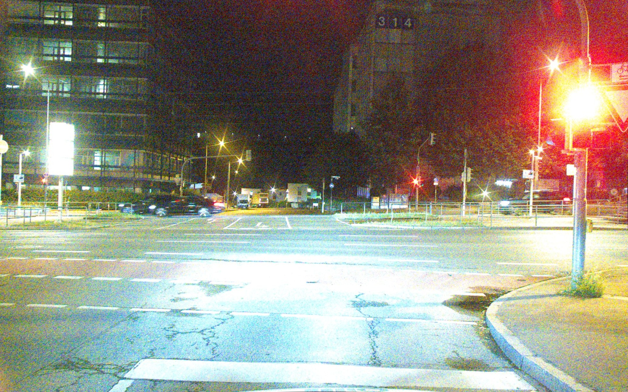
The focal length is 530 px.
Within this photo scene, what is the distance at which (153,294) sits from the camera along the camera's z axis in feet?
26.4

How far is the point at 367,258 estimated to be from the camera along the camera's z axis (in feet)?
44.0

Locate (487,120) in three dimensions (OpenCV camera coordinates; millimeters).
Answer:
(16854, -6936, 52803)

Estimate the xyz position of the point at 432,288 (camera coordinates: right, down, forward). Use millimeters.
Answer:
(2003, 1607, 9317)

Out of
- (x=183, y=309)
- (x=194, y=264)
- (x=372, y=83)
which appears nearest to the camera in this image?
(x=183, y=309)

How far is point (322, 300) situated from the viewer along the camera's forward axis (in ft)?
26.3

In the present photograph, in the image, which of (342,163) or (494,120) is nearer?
(494,120)

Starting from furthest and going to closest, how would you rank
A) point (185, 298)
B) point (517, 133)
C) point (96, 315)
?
1. point (517, 133)
2. point (185, 298)
3. point (96, 315)

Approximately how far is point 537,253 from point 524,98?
38561 mm

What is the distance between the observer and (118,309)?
22.9 ft

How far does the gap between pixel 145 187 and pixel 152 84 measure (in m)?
11.3

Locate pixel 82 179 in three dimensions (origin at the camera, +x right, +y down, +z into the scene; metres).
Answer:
(-26.35, -1.39, 58.71)

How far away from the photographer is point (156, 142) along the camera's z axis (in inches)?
2486

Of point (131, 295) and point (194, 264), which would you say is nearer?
point (131, 295)

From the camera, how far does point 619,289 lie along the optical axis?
895 cm

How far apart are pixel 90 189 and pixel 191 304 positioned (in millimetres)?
65003

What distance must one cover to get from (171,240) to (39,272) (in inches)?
294

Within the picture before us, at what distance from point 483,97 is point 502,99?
245 centimetres

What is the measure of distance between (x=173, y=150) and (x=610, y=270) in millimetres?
62092

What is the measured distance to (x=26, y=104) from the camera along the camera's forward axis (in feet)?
190

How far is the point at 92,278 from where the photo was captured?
9289mm

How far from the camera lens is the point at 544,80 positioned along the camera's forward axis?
49.9 m

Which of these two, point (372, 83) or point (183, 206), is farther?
point (372, 83)
